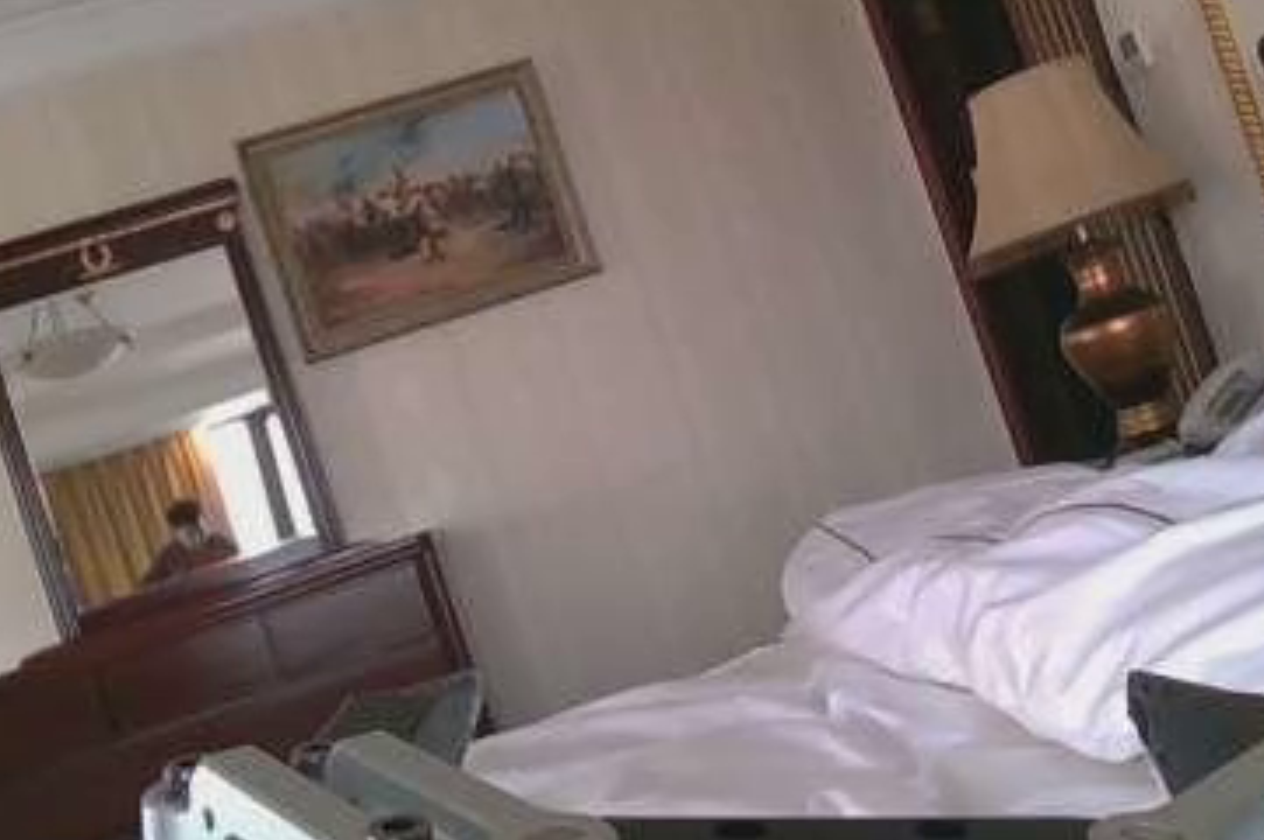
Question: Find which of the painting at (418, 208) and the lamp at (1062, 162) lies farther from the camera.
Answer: painting

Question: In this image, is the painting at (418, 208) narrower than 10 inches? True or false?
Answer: False

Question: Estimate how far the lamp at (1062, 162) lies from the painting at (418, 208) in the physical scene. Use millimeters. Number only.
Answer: 1794

